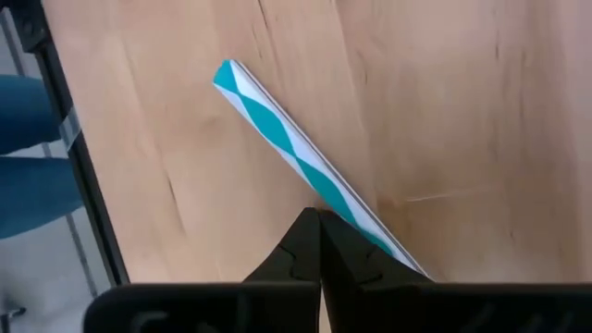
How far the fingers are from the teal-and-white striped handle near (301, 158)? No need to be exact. About 0.03 meters
